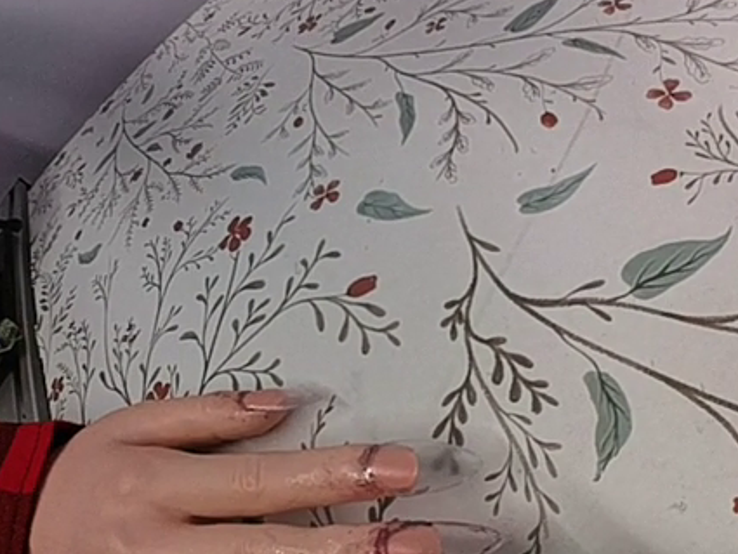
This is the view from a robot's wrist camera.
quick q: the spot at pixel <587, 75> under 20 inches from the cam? yes
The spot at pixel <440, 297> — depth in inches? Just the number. 6.9
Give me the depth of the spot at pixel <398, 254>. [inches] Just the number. 7.6
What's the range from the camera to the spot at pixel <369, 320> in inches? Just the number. 7.2
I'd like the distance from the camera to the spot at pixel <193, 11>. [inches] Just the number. 22.4
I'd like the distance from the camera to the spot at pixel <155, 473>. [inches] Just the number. 6.2
